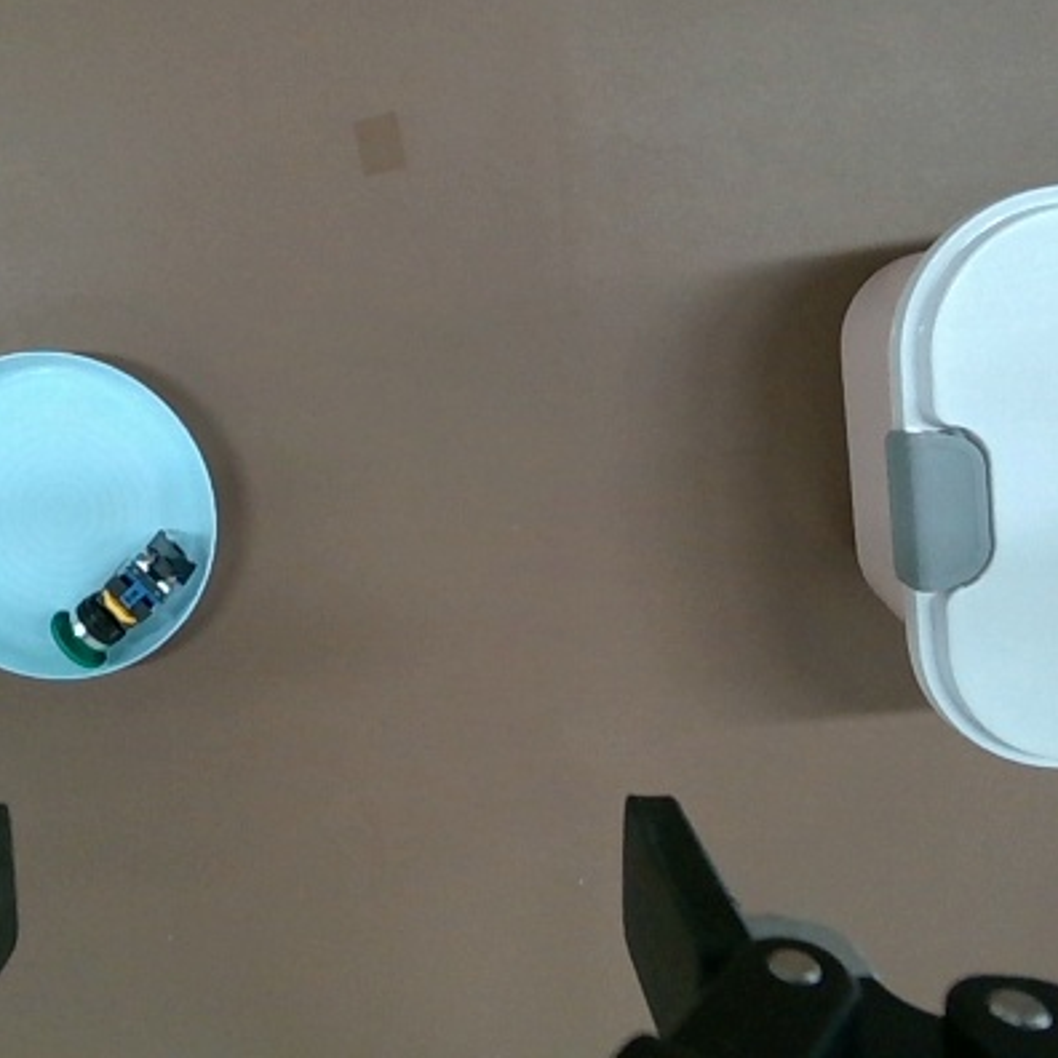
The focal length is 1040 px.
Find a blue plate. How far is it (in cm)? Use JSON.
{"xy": [41, 468], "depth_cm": 58.3}
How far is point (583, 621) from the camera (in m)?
0.578
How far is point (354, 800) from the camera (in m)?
0.599
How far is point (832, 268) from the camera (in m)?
0.545
